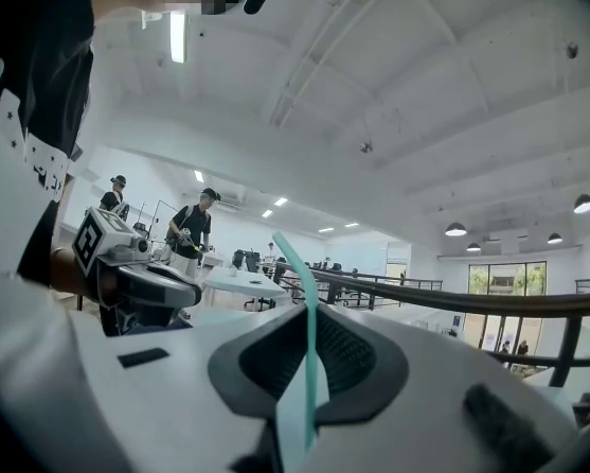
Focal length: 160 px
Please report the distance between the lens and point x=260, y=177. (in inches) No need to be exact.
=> Approximately 103 inches.
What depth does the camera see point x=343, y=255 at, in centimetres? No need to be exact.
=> Approximately 578 centimetres.
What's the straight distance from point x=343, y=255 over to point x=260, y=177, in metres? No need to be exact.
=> Approximately 4.33 metres.
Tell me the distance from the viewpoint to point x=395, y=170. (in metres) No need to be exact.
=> Approximately 3.43 metres.
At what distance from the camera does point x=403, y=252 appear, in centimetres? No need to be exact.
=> Approximately 477 centimetres.
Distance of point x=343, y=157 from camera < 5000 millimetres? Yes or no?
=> Yes.
